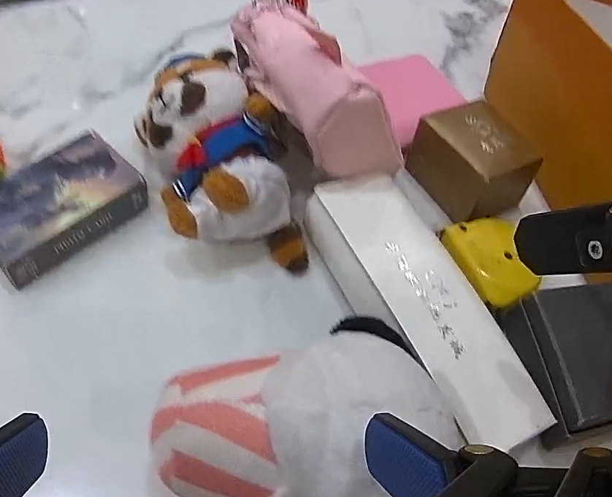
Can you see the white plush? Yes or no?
Yes.
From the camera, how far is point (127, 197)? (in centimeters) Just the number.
28
